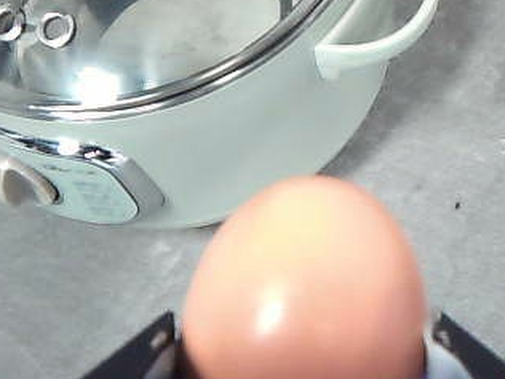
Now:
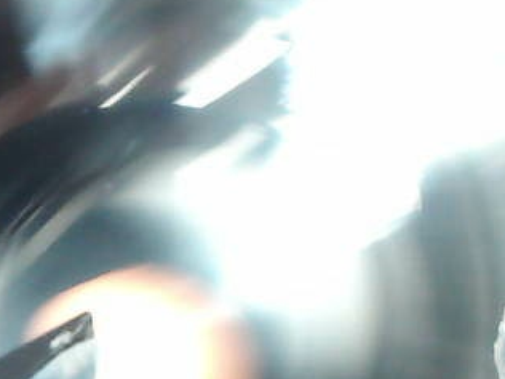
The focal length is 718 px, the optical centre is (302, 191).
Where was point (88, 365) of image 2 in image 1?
on the gripper
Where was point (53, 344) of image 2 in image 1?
on the gripper
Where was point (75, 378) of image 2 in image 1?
on the gripper
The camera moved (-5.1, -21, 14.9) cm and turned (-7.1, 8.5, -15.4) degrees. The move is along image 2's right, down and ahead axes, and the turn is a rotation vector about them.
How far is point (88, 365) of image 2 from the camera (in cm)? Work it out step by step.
Same point in image 1: it moves with the camera, so can't triangulate
Estimated depth ≈ 10.5 cm
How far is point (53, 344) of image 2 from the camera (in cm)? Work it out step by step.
Same point in image 1: it moves with the camera, so can't triangulate
Estimated depth ≈ 10.4 cm
